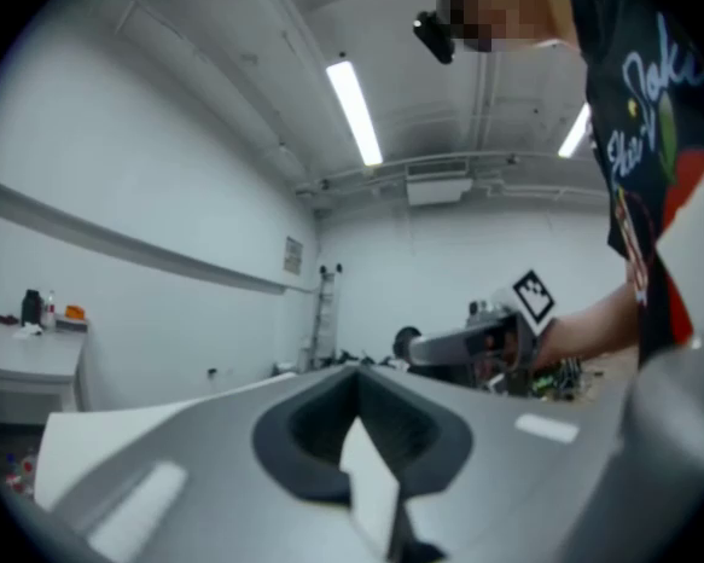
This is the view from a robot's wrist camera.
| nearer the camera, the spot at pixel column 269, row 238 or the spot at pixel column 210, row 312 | the spot at pixel column 210, row 312 |
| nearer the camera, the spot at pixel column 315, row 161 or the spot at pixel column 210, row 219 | the spot at pixel column 210, row 219 |
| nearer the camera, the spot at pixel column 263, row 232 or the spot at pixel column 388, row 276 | the spot at pixel column 263, row 232 |
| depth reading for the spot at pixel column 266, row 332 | 235 cm |
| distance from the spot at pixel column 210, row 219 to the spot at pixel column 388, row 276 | 264 cm |
